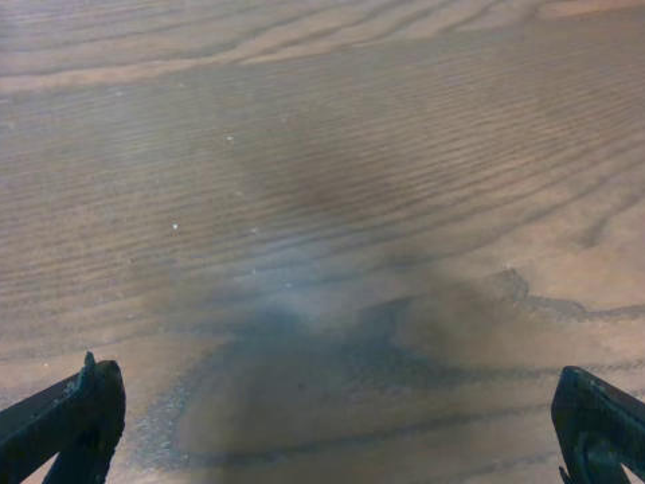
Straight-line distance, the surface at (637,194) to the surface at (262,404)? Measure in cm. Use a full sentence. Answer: The real-world distance between the surface at (637,194) and the surface at (262,404) is approximately 22.7 centimetres.
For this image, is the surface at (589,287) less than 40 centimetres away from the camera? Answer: yes
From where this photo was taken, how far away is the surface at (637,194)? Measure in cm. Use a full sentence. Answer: The distance between the lens and the surface at (637,194) is 23.4 centimetres.
